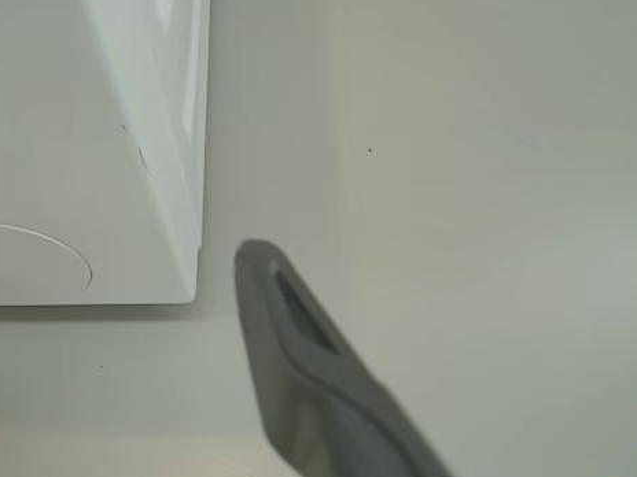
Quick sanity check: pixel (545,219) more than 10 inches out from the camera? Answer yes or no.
Yes.
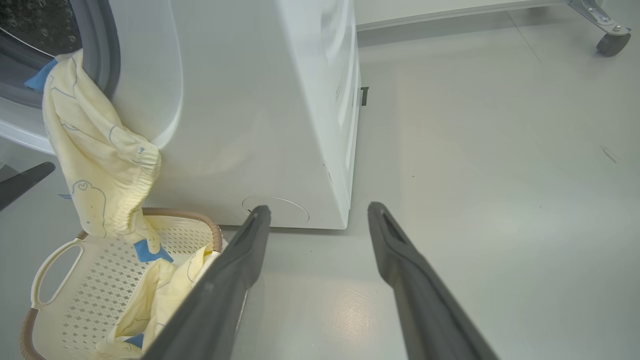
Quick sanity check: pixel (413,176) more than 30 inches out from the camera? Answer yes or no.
No.
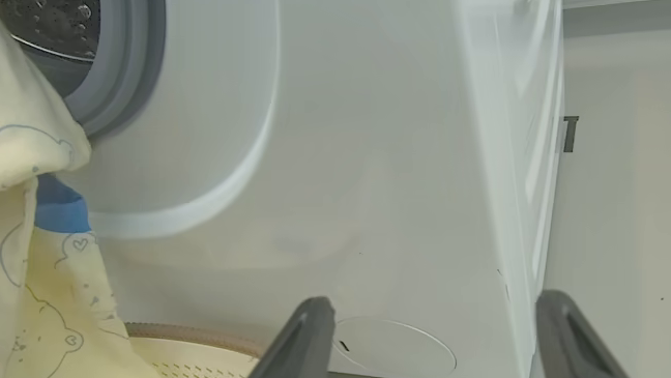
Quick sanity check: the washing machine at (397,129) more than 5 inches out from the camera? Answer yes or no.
Yes.
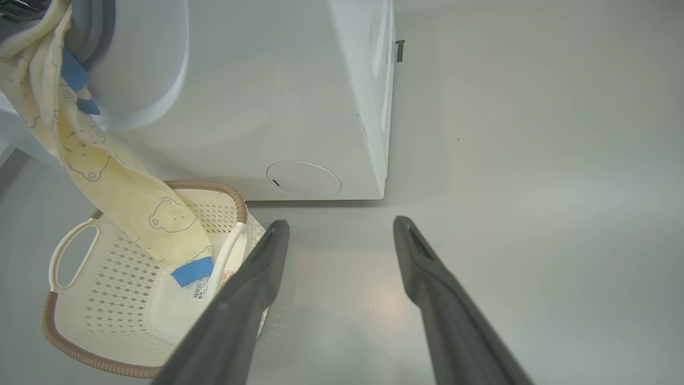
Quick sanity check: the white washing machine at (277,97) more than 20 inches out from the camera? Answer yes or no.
No.
